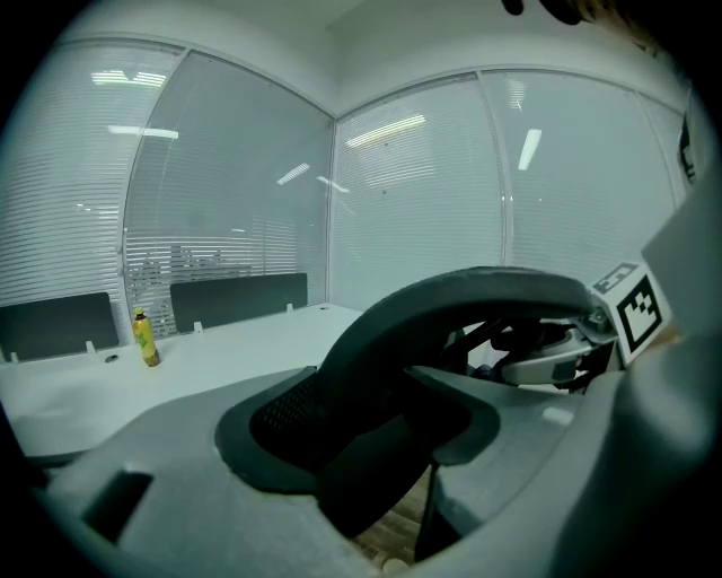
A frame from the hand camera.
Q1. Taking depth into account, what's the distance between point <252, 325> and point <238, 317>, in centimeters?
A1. Going straight from point <252, 325> to point <238, 317> covers 9.6 cm.

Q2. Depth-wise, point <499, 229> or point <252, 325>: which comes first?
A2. Of point <499, 229> and point <252, 325>, the lower depth value goes to point <499, 229>.

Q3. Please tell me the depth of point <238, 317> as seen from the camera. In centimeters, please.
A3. The distance between the camera and point <238, 317> comes out to 79.4 cm.

